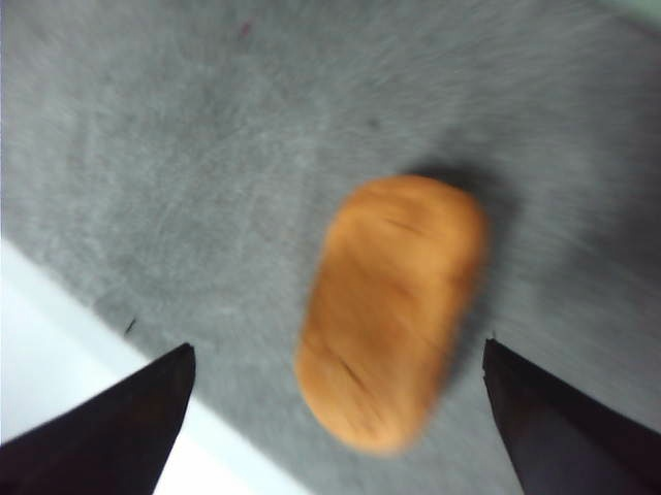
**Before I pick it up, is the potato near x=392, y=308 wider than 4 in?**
No.

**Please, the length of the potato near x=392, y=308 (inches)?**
3.2 in.

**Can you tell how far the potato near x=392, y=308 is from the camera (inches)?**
5.1 in.

